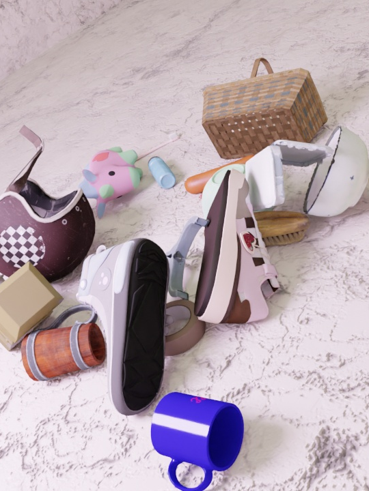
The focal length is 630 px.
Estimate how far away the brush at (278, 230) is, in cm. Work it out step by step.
Edge pixels: (258, 227), (308, 224)
Actual size across the view ~ 8.7 cm
Apparent size = sqrt((308 - 258)**2 + (227 - 224)**2) = 50 px
Distance from the camera = focal length * actual size / apparent size = 630 * 8.7 / 50 = 109.6 cm
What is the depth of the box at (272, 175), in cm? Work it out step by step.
Edge pixels: (317, 144), (254, 211)
Actual size across the view ~ 15.0 cm
Apparent size = sqrt((317 - 254)**2 + (211 - 144)**2) = 92 px
Distance from the camera = focal length * actual size / apparent size = 630 * 15.0 / 92 = 102.7 cm
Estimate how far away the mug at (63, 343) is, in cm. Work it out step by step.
Edge pixels: (21, 356), (101, 332)
Actual size across the view ~ 13.5 cm
Apparent size = sqrt((101 - 21)**2 + (356 - 332)**2) = 84 px
Distance from the camera = focal length * actual size / apparent size = 630 * 13.5 / 84 = 101.2 cm
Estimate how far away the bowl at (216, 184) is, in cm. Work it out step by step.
Edge pixels: (245, 165), (202, 213)
Actual size across the view ~ 12.2 cm
Apparent size = sqrt((245 - 202)**2 + (213 - 165)**2) = 64 px
Distance from the camera = focal length * actual size / apparent size = 630 * 12.2 / 64 = 120.1 cm
